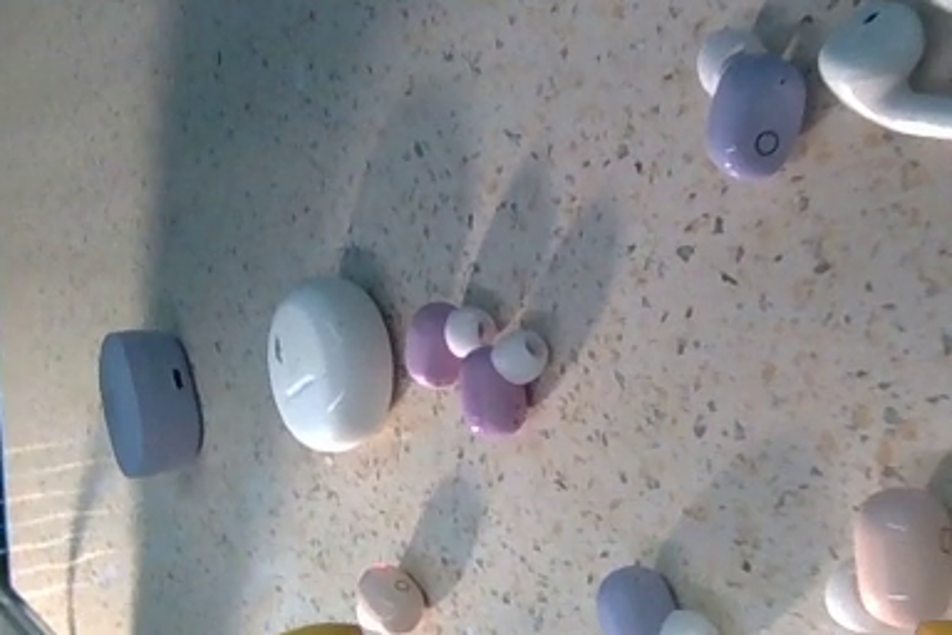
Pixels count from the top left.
(1) If the arm's fingers were set just wide enough for the lavender case at pixel [152, 400], would they be too wide for the purple bud at pixel [757, 112]?
Solution: yes
(2) In a y-up frame laid over the photo, is the y component of the offset vector from the bluish bud at pixel [643, 613] toward the purple bud at pixel [757, 112] negative or positive?
Solution: positive
